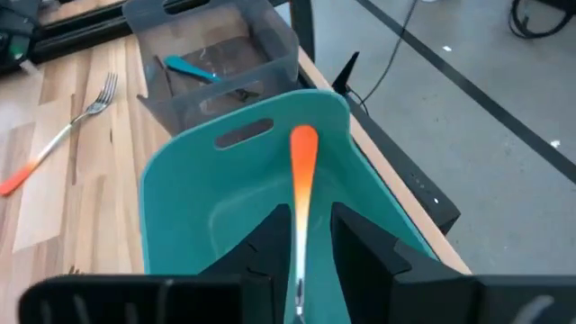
Operator: Sweeping the orange-handled fork seen at (22,175) away from the blue handle seen at (175,62) means moving it which way in the image, right or left?
Robot: Left.
Operator: Which side of the orange-handled fork seen at (22,175), left or right as the camera sees it, would you poke so that it slides closer to the blue handle seen at (175,62)?
Robot: Left.
